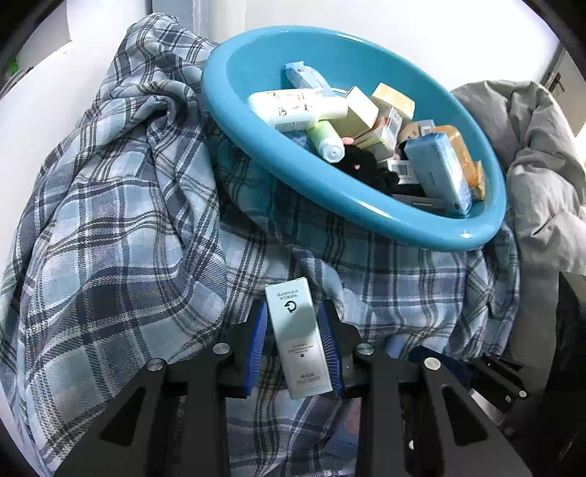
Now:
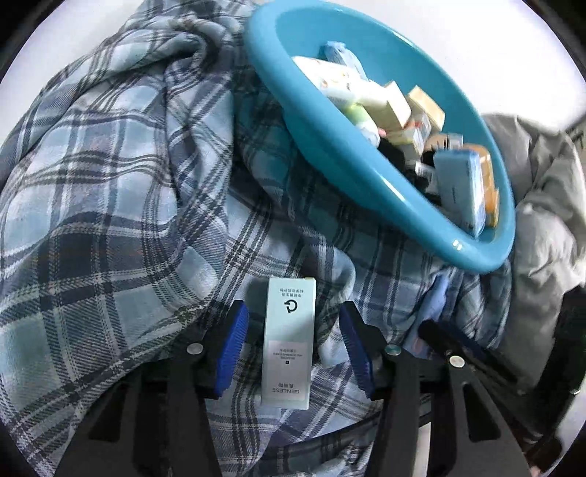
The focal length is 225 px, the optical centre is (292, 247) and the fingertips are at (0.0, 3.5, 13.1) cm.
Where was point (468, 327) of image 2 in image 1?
[480, 302]
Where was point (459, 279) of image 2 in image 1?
[463, 259]
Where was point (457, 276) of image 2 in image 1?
[460, 257]
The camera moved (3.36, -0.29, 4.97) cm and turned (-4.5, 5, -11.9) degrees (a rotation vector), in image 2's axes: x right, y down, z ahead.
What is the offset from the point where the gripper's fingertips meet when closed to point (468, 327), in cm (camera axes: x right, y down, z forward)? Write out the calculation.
Match in image 1: (480, 302)
Lens distortion: too large to triangulate
Depth by eye: about 13.1 cm
Right of the camera: about 14.1 cm
Down from the camera: about 6.4 cm
From the fingertips = (right, down, depth) - fingertips = (14.1, 6.4, 13.1) - (0.0, 3.5, 13.1) = (14.1, 2.9, 0.0) cm
Between the fingers? no
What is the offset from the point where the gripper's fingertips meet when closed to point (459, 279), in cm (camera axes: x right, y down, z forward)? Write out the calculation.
Match in image 1: (463, 259)
Lens distortion: too large to triangulate
Depth by eye: about 15.2 cm
Right of the camera: about 14.2 cm
Down from the camera: about 2.7 cm
From the fingertips = (right, down, depth) - fingertips = (14.2, 2.7, 15.2) - (0.0, 3.5, 13.1) = (14.2, -0.8, 2.1) cm
Between the fingers? no
